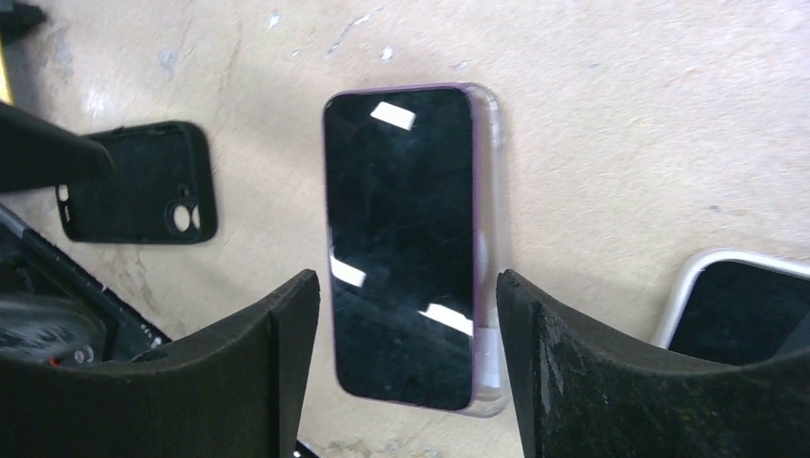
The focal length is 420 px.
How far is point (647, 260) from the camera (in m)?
0.17
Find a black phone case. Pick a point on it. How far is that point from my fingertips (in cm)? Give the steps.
Where the fingertips would meet: at (408, 278), depth ≈ 15.0 cm
Black phone case: at (117, 209), depth ≈ 28.5 cm
Ahead = object depth − fingertip depth = 28.5 − 15.0 = 13.5 cm
Right of the fingertips ≈ -20.4 cm
Down from the fingertips ≈ -3.4 cm
Total distance = √(ahead² + right² + down²) = √(13.5² + (-20.4)² + (-3.4)²) = 24.7 cm
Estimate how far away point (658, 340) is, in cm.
16.0
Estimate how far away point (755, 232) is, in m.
0.15
